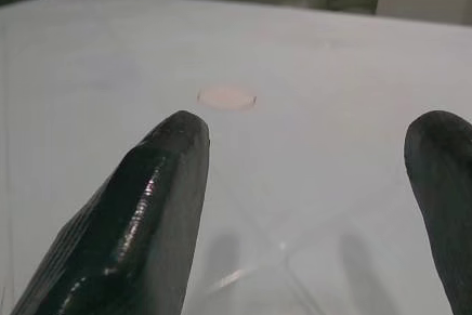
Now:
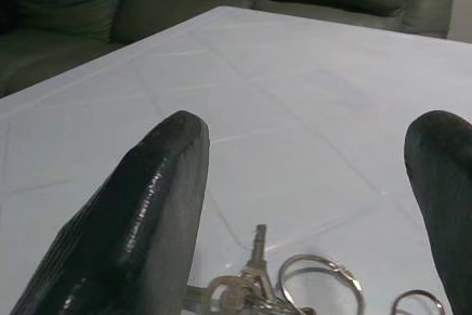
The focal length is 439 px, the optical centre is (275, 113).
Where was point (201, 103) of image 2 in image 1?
out of view
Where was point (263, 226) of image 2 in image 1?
out of view
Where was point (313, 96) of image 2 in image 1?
[69, 78]
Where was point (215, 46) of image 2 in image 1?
[15, 28]
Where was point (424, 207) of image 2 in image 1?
on the gripper
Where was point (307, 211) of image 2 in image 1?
out of view
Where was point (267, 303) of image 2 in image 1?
out of view
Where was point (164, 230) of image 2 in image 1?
on the gripper
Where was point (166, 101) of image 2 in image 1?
out of view
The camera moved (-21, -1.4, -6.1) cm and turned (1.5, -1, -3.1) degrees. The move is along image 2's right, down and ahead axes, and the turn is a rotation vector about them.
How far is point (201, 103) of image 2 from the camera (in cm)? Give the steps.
In image 1: out of view, so can't triangulate
Estimated depth ≈ 39.4 cm
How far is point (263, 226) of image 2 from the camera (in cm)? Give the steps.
In image 1: out of view, so can't triangulate
Estimated depth ≈ 24.2 cm
